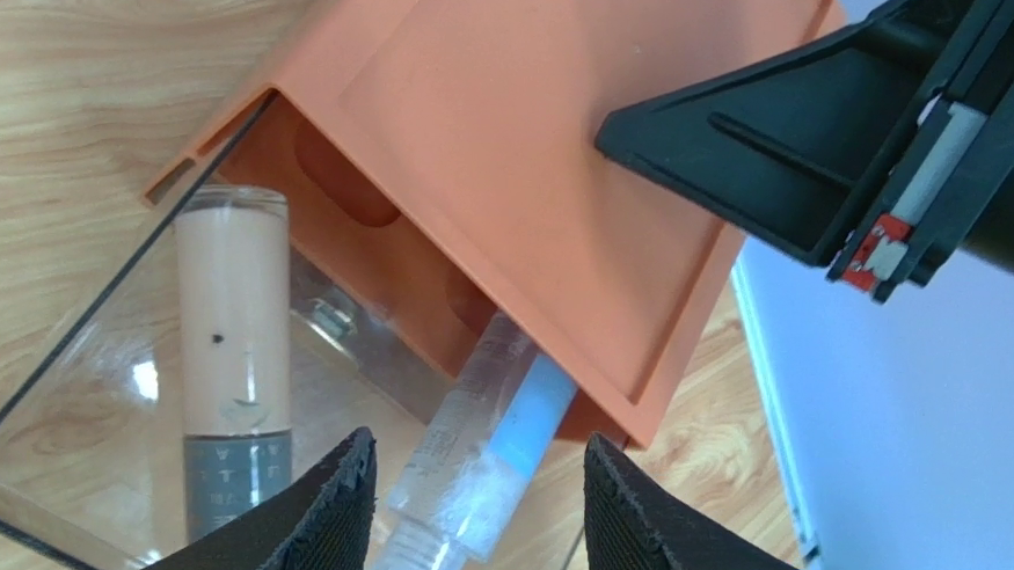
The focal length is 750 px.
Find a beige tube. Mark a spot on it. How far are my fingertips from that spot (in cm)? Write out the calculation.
Where the fingertips would meet: pixel (478, 450), depth: about 14.9 cm
Beige tube: pixel (232, 220), depth: about 20.6 cm
Forward = object depth - fingertip depth = 20.6 - 14.9 = 5.7 cm
Right of the fingertips: about -6.8 cm
Down from the fingertips: about -5.6 cm
Distance = sqrt(forward^2 + right^2 + down^2) = sqrt(5.7^2 + (-6.8)^2 + (-5.6)^2) = 10.5 cm
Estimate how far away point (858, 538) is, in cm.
61.0
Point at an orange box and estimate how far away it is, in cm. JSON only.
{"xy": [484, 35], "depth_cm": 22.0}
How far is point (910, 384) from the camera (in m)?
0.528
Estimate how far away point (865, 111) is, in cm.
19.9
